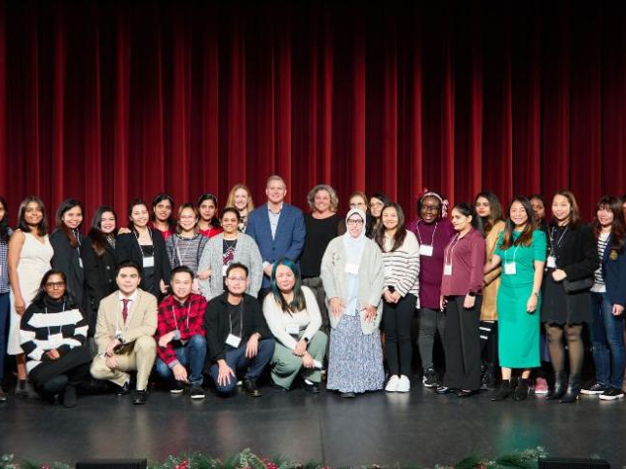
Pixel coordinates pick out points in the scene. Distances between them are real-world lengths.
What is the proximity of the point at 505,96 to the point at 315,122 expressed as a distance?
189 cm

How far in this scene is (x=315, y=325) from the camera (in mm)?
4828

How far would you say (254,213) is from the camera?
5.27 m

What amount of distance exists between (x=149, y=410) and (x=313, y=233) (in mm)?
1762

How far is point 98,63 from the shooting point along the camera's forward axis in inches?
266

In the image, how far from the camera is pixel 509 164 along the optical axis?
276 inches

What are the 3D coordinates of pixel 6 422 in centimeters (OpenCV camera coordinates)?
(-171, 105, 402)

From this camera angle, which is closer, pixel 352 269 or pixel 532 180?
pixel 352 269

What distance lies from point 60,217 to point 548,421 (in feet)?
11.0

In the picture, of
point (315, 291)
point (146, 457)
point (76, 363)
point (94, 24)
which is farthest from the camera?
point (94, 24)

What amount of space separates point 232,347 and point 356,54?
3507 millimetres

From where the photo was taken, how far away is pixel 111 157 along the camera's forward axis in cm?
685

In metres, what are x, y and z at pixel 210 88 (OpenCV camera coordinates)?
(-0.98, -1.41, 6.86)

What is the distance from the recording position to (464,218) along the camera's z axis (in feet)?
15.3

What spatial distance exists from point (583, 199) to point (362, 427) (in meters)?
4.21

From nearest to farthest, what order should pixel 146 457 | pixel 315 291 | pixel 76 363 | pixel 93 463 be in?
pixel 93 463 → pixel 146 457 → pixel 76 363 → pixel 315 291

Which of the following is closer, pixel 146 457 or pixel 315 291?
pixel 146 457

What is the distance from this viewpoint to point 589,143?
22.8ft

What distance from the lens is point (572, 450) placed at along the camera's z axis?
3.44 metres

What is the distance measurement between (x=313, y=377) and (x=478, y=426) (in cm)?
125

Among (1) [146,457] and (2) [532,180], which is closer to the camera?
(1) [146,457]

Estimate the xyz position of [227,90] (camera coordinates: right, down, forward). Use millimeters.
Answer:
(-829, -1391, 6920)

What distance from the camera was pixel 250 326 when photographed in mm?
4753
